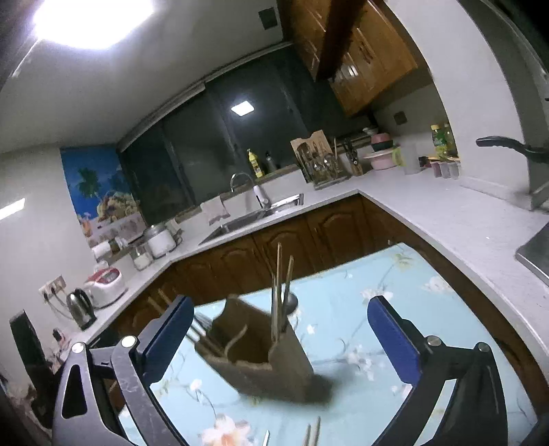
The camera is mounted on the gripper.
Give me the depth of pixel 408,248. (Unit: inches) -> ~20.0 inches
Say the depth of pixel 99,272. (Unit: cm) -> ~101.5 centimeters
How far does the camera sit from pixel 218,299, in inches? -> ~61.5 inches
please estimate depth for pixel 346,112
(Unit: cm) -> ~145.5 centimeters
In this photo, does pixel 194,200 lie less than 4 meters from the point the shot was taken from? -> Yes
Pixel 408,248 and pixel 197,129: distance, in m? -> ~2.091 meters
